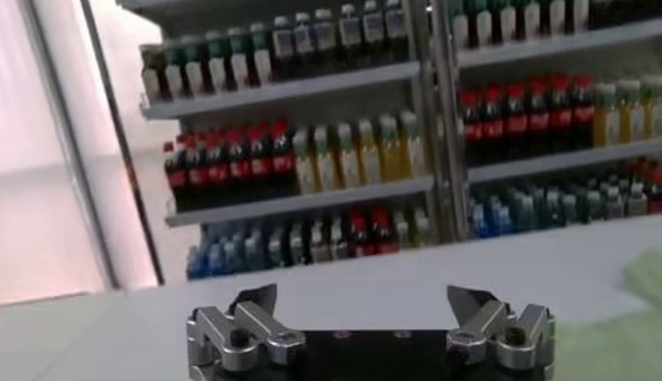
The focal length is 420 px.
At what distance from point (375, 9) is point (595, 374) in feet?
3.797

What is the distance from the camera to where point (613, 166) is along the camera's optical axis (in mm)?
1508

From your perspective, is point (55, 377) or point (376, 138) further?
point (376, 138)

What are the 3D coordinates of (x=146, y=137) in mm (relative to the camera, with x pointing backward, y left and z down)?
(-1893, 832, -239)

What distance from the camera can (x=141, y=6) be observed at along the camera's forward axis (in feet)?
4.291

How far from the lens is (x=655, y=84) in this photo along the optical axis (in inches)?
49.11

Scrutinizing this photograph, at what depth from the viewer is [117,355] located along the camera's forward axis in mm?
511

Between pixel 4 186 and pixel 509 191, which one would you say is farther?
pixel 4 186

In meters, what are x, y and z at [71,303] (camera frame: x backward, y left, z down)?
(-0.666, 0.413, 0.179)

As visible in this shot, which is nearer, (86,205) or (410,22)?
(410,22)

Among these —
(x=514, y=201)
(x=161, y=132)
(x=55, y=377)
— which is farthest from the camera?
(x=161, y=132)

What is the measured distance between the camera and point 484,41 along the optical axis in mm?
1270

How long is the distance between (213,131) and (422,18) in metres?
0.838

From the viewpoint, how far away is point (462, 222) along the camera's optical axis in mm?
1266

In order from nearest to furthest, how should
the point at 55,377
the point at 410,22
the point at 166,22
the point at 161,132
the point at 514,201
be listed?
the point at 55,377
the point at 410,22
the point at 514,201
the point at 166,22
the point at 161,132

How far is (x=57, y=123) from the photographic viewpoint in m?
1.937

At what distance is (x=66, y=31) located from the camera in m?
1.867

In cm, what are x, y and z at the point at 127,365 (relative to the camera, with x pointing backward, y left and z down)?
(-48.7, 23.8, 20.3)

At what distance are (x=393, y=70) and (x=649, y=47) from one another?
3.547ft

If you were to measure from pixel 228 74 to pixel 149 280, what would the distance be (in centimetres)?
130.0

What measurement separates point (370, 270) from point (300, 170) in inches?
30.30

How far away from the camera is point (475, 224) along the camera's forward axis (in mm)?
1361

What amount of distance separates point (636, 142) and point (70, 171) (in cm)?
230.7
